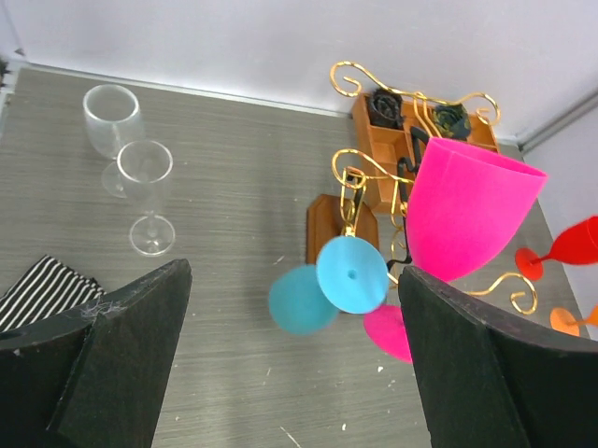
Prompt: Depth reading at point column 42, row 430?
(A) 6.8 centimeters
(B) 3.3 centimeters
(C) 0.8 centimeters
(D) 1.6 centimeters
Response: (A)

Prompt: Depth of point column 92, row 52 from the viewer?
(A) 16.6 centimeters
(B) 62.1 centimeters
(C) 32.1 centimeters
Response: (B)

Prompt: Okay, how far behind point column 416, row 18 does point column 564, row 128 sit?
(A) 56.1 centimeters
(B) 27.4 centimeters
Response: (B)

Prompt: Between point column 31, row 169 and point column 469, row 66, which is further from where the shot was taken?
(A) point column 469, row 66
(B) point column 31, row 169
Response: (A)

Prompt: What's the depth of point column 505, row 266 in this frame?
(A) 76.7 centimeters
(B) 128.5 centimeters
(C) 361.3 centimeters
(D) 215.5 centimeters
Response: (A)

